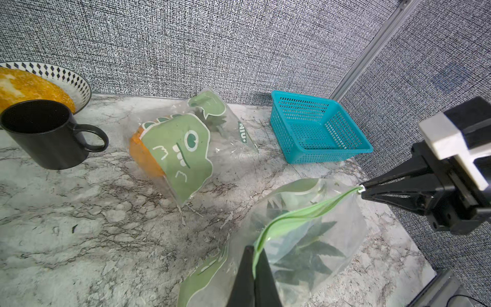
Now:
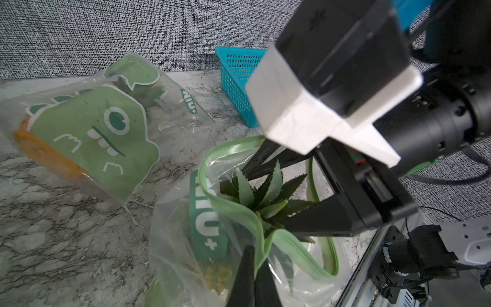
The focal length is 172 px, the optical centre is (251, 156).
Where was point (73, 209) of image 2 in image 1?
[145, 199]
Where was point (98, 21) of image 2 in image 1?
[191, 63]
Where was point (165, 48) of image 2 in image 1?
[231, 85]
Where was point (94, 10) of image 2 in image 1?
[191, 56]
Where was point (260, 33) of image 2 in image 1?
[312, 81]
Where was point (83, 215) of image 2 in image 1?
[150, 206]
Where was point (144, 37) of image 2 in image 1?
[218, 76]
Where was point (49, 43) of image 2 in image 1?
[157, 74]
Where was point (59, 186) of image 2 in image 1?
[140, 179]
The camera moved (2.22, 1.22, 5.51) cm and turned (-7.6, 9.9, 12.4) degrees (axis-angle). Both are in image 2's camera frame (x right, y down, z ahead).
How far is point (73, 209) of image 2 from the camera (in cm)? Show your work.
Same point in image 1: (145, 199)
Lens distortion: small
With the camera's turn undone = (145, 199) rotated by (7.6, -9.9, -12.4) degrees = (115, 206)
Shift in x = 115 - 73 = 42 px
Pixels from centre = 115 - 251 = -136 px
Depth = (focal length · move right - pixels from centre · move ahead) / shift = (172 · 2.22 - (-136) · 5.51) / 42 = (381.84 - (-749.36)) / 42 = 1131.2 / 42 = 26.9 cm
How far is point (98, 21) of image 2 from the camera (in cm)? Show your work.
Same point in image 1: (191, 63)
Lens distortion: small, but non-square pixels can throw off triangulation
Depth by eye ≈ 40.4 cm
